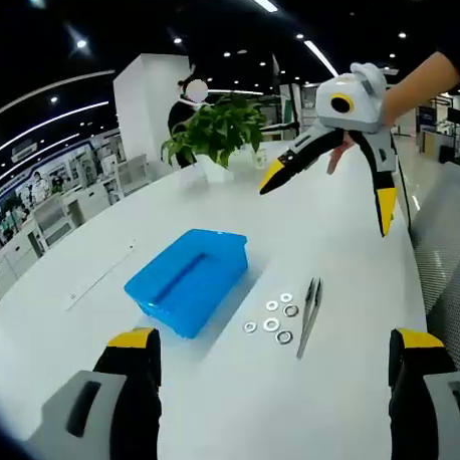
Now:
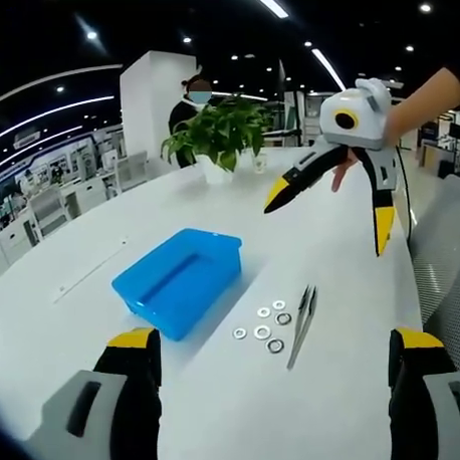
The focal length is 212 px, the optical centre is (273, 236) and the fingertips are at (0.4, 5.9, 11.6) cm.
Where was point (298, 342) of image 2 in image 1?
[306, 332]
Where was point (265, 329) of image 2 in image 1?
[274, 322]
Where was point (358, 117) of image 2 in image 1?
[353, 100]
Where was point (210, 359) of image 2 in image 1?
[223, 353]
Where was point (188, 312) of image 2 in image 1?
[199, 310]
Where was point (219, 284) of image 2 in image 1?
[227, 281]
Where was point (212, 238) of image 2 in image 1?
[217, 237]
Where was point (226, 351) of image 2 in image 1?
[237, 345]
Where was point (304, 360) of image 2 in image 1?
[312, 352]
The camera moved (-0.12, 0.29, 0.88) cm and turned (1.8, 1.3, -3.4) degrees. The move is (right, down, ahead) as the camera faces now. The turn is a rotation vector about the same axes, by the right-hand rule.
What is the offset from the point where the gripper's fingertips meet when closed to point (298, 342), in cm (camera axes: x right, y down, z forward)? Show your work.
In image 1: (306, 332)
Lens distortion: too large to triangulate
Estimated depth ~ 20.7 cm
Right of the camera ~ 2.7 cm
Down from the camera ~ 11.4 cm
From the fingertips = (right, down, depth) - fingertips = (2.7, 11.4, 20.7) - (0.4, 5.9, 11.6) = (2.3, 5.5, 9.1) cm
Is that point where the fingertips would close? no
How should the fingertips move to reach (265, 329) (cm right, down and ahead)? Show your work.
In image 1: (274, 322)
Lens distortion: small
With the camera's turn undone = (274, 322) rotated by (-1.8, -1.3, 3.4) degrees = (264, 330)
Disparity in x = 264 - 265 = -1 px, too small to triangulate
Estimated depth ~ 22.5 cm
Right of the camera ~ -0.9 cm
Down from the camera ~ 10.6 cm
From the fingertips = (right, down, depth) - fingertips = (-0.9, 10.6, 22.5) - (0.4, 5.9, 11.6) = (-1.3, 4.7, 10.9) cm
Is that point where the fingertips would close? no
